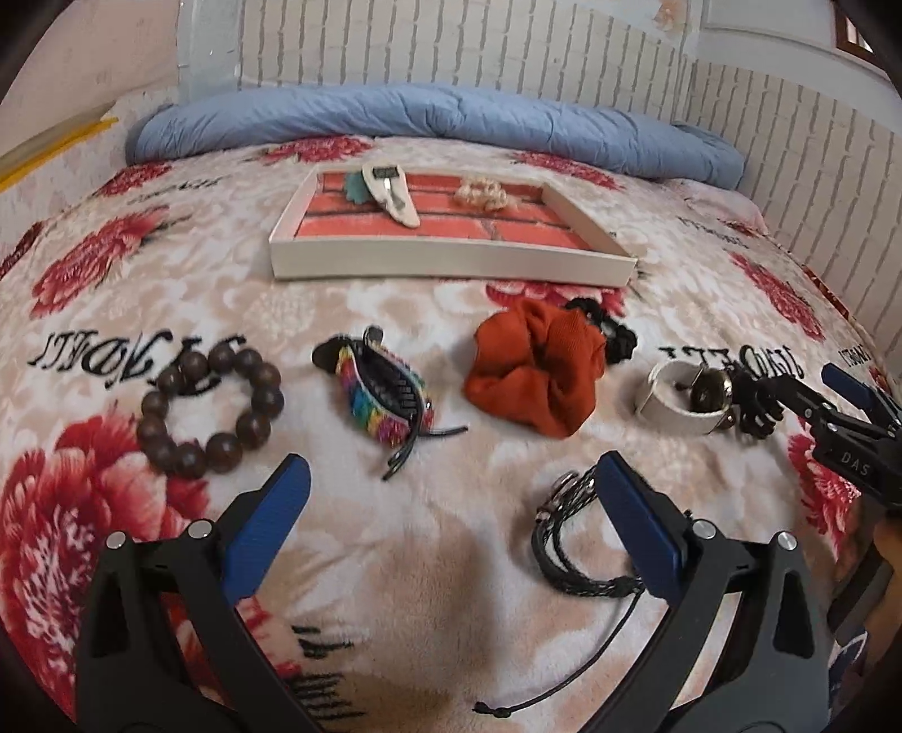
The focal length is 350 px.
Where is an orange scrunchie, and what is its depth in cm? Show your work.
Position in the image: (540, 354)
Edge pixels: (477, 351), (595, 381)
Size in pixels = √((595 − 477)² + (381 − 351)²) = 122 px
True size ≈ 6.3 cm
Depth = focal length × true size / size in pixels = 350 × 6.3 / 122 = 18.1 cm
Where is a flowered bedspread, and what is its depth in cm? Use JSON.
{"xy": [405, 588], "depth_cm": 11.2}
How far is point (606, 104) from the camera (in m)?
1.026
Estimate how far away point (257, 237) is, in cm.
30.3
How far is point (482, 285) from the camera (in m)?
0.285
